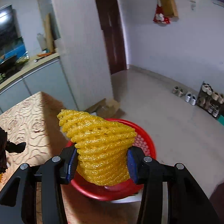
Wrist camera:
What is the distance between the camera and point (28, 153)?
The depth is 0.226 m.
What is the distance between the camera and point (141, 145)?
The depth is 0.271 m.
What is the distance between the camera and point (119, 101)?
The depth is 1.435 m.
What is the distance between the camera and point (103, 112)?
The depth is 0.973 m.
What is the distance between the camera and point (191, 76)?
The depth is 1.251 m.
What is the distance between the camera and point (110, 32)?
The depth is 1.569 m.
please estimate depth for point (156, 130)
Point (156, 130) sits about 1.036 m away.
